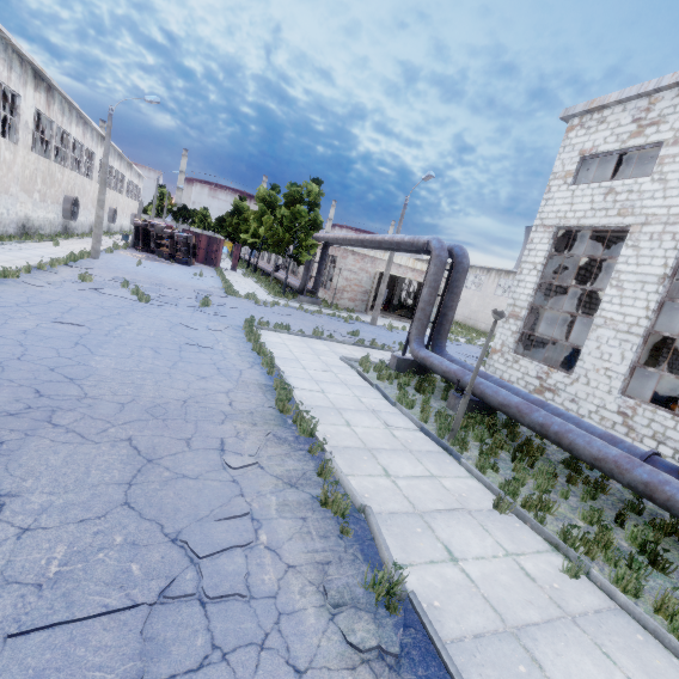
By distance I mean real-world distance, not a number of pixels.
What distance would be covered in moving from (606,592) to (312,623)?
13.9 feet

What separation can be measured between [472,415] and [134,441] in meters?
8.64

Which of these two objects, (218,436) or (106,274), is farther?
(106,274)

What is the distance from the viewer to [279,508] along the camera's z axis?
5200 mm

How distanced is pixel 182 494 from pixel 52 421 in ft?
8.73

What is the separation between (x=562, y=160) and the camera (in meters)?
14.9

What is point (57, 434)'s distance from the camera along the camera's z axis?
18.7 feet

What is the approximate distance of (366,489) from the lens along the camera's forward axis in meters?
6.19

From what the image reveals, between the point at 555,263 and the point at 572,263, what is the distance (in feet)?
3.21

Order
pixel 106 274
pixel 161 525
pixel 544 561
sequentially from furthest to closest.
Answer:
pixel 106 274 → pixel 544 561 → pixel 161 525

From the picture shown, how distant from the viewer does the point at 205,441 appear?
647 cm

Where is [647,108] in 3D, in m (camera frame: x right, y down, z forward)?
(9.86, -7.37, 12.24)

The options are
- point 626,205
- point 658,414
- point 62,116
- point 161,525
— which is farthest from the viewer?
point 62,116

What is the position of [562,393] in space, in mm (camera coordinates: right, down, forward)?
(7842, 1931, 13110)

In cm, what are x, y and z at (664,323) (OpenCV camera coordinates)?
(1718, -82, 1972)

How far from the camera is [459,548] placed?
207 inches

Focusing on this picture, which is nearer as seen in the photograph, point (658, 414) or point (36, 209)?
point (658, 414)

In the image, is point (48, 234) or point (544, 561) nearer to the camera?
point (544, 561)

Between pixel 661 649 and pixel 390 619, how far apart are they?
3.44 metres

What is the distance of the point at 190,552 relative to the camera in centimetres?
413

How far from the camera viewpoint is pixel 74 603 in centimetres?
328

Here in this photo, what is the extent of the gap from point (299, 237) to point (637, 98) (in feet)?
73.4

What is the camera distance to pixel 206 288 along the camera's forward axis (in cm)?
2457
